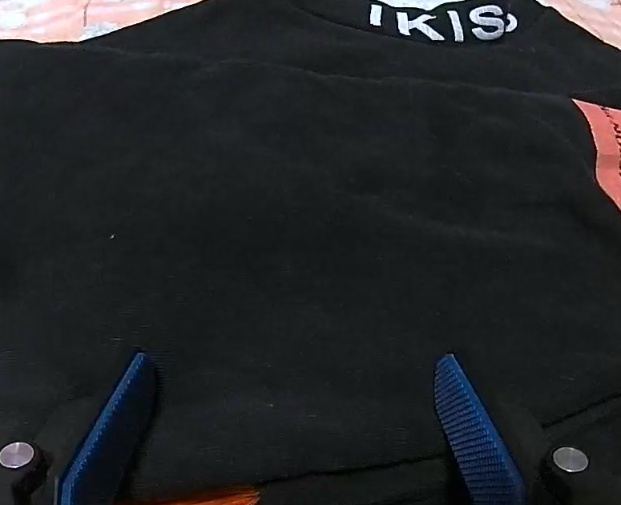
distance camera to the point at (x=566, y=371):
4.9 in
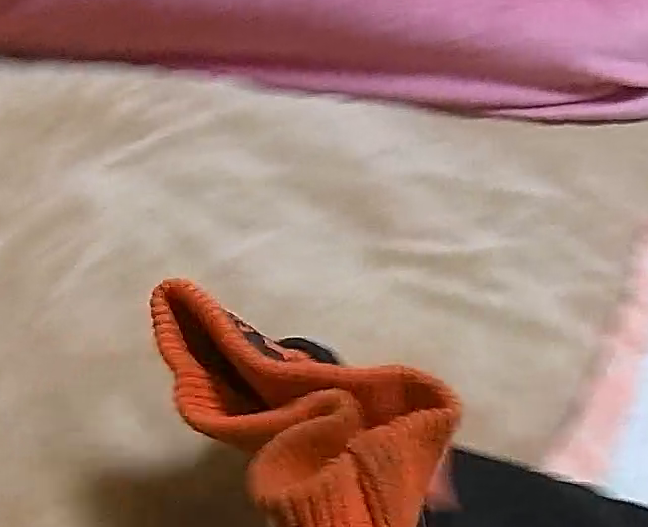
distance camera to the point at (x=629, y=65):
21.6 in
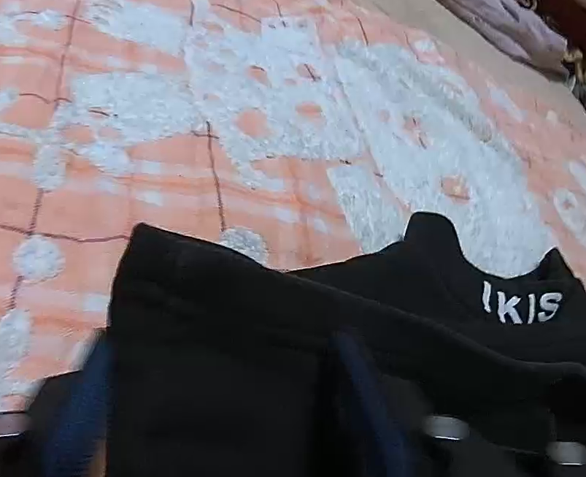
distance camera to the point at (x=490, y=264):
10.5 in
